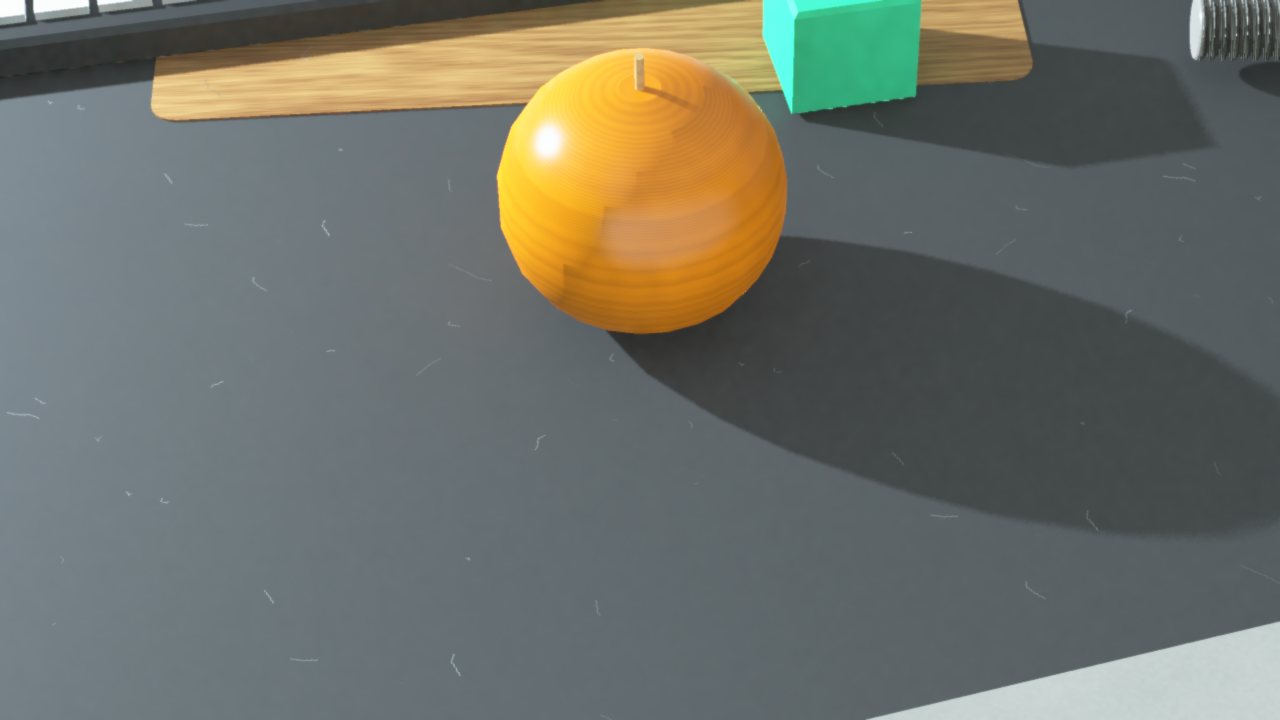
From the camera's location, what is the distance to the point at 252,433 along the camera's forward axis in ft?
2.396

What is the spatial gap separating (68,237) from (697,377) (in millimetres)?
187

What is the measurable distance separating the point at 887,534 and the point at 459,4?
0.242m

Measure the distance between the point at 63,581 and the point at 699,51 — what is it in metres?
0.264

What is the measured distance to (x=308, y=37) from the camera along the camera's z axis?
33.33 inches

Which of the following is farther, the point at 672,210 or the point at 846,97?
the point at 846,97

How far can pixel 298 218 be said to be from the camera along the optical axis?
79.0cm

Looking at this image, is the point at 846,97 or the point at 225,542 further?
the point at 846,97

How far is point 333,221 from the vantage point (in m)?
0.789

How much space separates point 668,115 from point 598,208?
30mm

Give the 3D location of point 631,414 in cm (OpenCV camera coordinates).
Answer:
(-0.2, 1.4, 73.3)

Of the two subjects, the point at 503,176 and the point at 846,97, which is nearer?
the point at 503,176

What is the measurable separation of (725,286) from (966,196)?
0.102m

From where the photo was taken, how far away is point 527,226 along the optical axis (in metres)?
0.720

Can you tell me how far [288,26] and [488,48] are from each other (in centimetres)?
6.1

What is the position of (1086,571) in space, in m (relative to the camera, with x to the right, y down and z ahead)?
(0.111, 0.053, 0.691)

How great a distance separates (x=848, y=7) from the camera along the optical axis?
793 mm

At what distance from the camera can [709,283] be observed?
0.718 metres

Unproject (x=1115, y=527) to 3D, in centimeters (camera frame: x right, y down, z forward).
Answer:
(12.0, 4.2, 70.1)

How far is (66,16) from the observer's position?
83.6 cm

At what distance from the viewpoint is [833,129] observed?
2.670ft
